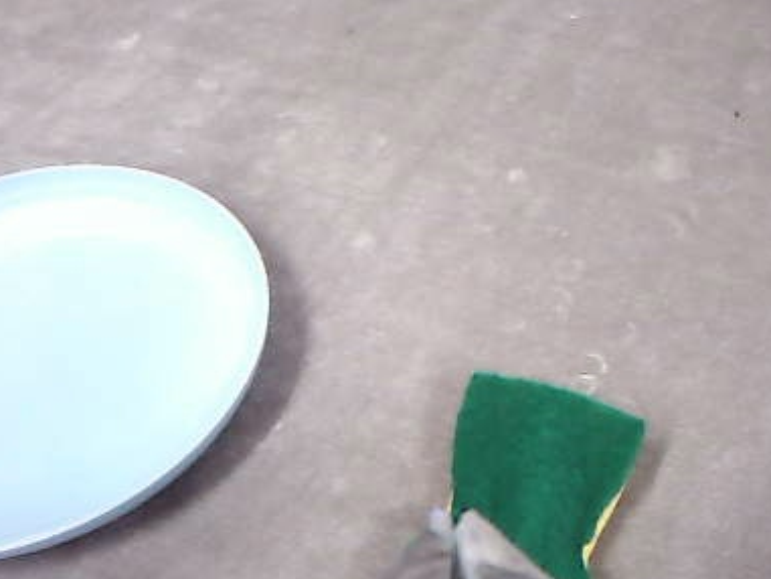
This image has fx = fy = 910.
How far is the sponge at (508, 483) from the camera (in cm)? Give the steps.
Physical span ~ 5.8 cm
Endpoints: (453, 467), (609, 515)
Span in pixels = sqrt((609 - 453)**2 + (515 - 467)**2) = 163 px
Depth = focal length * physical span / span in pixels = 910 * 5.8 / 163 = 32.4 cm
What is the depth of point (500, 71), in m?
0.513
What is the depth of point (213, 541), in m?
0.344
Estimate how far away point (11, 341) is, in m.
0.399
